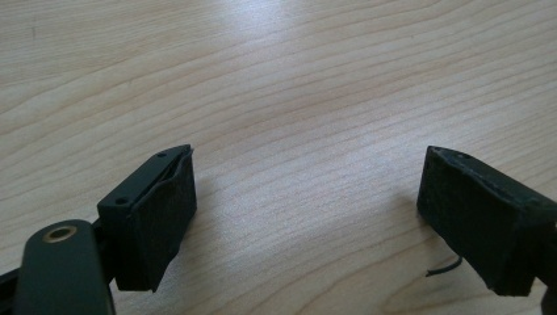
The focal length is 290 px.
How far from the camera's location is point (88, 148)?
0.115 m

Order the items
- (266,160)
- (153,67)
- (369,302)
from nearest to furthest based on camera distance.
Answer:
(369,302), (266,160), (153,67)

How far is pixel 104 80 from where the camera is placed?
130 millimetres

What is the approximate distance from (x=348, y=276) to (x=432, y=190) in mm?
39

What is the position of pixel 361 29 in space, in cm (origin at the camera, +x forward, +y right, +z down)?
(14.3, 4.2, -6.5)

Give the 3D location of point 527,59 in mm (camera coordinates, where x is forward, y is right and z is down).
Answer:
(133, 117, -46)

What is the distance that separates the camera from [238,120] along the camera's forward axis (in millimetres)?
121

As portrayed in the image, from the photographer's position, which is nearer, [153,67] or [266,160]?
[266,160]

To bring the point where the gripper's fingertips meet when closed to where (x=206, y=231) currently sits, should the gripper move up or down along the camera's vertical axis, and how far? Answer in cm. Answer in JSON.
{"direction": "down", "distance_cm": 1.9}

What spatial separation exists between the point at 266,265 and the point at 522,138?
0.115 m

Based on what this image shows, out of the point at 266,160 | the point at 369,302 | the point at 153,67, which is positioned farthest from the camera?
the point at 153,67

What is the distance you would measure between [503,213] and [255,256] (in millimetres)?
71

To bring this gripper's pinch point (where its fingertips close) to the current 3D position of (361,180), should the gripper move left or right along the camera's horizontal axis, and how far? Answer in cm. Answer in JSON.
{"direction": "right", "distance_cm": 2.2}

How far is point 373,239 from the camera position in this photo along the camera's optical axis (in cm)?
10.0

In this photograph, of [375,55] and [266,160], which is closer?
[266,160]

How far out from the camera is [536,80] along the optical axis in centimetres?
12.8

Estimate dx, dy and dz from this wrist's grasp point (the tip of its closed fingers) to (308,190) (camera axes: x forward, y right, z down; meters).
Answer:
(-0.006, 0.001, 0.005)

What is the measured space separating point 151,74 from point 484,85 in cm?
15.2

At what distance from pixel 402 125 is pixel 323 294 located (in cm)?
7.4

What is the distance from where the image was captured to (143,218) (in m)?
0.063

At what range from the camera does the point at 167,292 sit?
3.67 inches

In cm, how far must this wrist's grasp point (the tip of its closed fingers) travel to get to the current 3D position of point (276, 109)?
3.2

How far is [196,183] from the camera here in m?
0.109

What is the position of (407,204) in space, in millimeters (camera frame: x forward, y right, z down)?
(105, 48, 17)

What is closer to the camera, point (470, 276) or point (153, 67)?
point (470, 276)

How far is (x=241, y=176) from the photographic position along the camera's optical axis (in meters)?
0.110

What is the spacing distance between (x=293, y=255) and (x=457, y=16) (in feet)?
0.479
